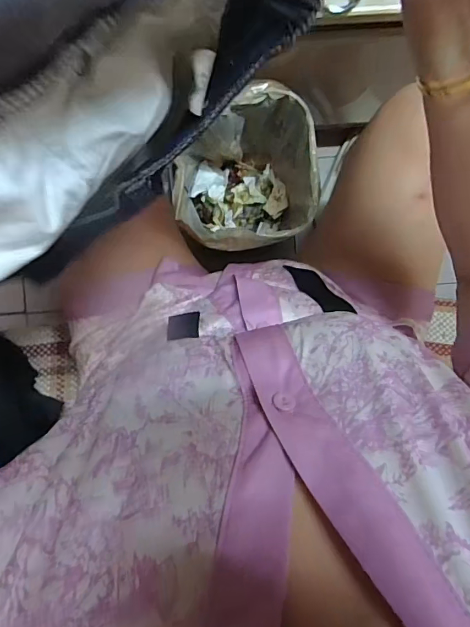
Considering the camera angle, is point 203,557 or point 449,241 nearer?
point 203,557

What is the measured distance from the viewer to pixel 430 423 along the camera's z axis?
25.9 cm

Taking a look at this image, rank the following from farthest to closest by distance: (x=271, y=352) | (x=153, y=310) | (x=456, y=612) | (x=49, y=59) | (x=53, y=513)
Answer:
(x=153, y=310) > (x=271, y=352) > (x=53, y=513) > (x=456, y=612) > (x=49, y=59)

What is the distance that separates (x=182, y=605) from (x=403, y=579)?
104 mm

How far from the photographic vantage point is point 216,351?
1.102 feet

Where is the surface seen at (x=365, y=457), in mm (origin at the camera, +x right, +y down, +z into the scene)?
(75, 82, 250)

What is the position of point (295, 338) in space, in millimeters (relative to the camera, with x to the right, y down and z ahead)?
(45, 19, 323)

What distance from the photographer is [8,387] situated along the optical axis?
511mm

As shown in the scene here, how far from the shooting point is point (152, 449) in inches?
10.78

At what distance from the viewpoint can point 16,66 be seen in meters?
0.150

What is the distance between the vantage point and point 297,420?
27.0cm

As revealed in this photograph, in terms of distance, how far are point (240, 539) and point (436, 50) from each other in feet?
0.911

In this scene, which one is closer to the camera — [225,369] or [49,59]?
[49,59]

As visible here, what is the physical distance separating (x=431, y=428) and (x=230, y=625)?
0.498ft

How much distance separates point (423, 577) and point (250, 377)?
146mm

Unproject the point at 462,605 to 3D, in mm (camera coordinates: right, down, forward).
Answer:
(100, 129, 192)

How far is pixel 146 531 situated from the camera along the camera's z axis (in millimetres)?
233

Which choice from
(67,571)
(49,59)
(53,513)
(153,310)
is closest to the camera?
(49,59)

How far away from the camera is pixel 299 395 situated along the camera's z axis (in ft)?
0.938

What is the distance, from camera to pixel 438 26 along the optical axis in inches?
8.67

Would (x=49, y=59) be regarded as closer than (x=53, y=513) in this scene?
Yes

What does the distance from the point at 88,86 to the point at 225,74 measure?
69 mm
